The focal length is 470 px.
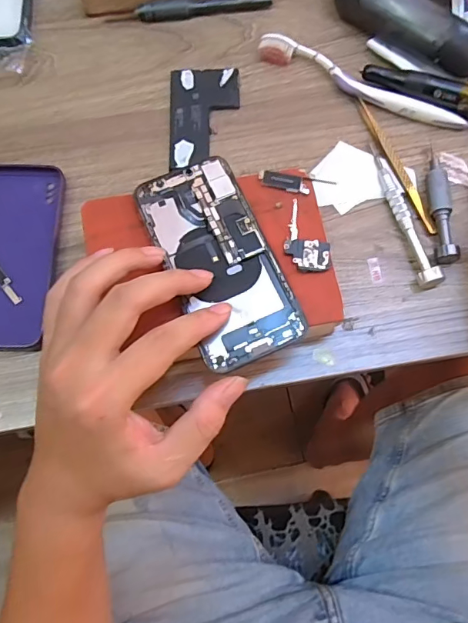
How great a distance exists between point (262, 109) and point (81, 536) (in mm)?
344

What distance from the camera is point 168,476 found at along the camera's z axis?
0.261m

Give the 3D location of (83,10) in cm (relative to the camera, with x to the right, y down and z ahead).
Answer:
(-13.4, -26.8, 41.9)

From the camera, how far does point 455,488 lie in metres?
0.474

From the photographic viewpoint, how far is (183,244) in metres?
0.315

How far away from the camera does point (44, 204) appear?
1.193 ft

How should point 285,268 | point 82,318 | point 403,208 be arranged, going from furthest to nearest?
point 403,208 > point 285,268 > point 82,318

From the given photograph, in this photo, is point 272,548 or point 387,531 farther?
point 272,548

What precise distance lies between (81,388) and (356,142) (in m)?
0.286

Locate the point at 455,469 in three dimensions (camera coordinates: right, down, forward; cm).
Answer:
(22.9, 16.4, 48.7)

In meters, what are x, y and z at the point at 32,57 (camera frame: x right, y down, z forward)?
(-0.172, -0.217, 0.401)

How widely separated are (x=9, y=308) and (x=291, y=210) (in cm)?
21.2

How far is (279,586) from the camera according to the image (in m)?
0.460

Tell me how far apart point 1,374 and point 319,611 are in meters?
0.339

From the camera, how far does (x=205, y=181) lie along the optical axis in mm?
322

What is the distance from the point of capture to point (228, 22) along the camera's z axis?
417mm

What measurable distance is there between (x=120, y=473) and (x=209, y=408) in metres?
0.063

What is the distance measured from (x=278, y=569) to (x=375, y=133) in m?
0.416

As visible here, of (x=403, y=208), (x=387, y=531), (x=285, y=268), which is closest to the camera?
(x=285, y=268)

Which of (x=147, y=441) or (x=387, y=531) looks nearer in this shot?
(x=147, y=441)

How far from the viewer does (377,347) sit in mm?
338

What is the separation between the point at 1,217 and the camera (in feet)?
1.175

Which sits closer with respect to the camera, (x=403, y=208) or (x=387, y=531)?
(x=403, y=208)
